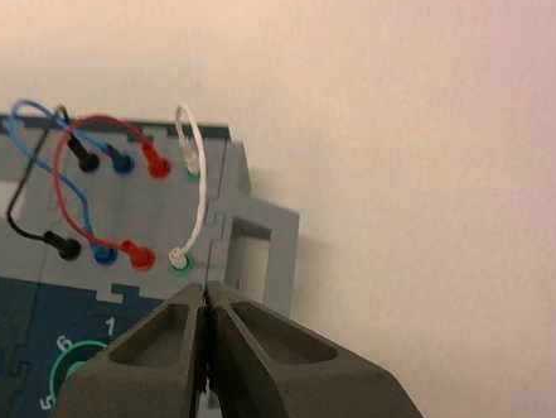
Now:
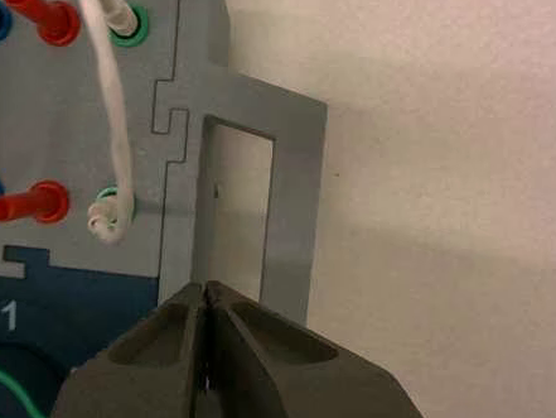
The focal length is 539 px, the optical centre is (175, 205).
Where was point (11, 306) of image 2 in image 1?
[111, 320]
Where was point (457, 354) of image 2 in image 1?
hidden
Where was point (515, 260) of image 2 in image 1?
[438, 345]
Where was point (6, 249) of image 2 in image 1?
[114, 286]
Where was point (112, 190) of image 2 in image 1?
[180, 253]
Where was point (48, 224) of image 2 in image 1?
[141, 271]
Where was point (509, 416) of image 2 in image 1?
out of view
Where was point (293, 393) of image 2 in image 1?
on the gripper
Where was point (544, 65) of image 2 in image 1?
[442, 221]
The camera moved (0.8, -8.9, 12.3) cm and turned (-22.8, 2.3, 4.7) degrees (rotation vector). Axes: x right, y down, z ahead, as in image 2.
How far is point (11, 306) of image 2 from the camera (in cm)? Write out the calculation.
Same point in image 1: (111, 320)
Lens distortion: small
Without the rotation = (111, 320) rotated by (22.8, -2.3, -4.7) degrees = (90, 109)
Shift in y = 109 − 306 = -197 px
Pixels from centre = 109 − 205 = -96 px
Depth = (focal length × move down − pixels from centre × move ahead) / shift = (539 × (-8.9) − (-96) × 12.3) / (-197) = (-4797.1 − (-1180.8)) / (-197) = -3616.3 / (-197) = 18.4 cm
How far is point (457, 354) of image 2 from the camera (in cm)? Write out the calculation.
Same point in image 1: hidden, so can't triangulate
Depth ≈ 24.0 cm
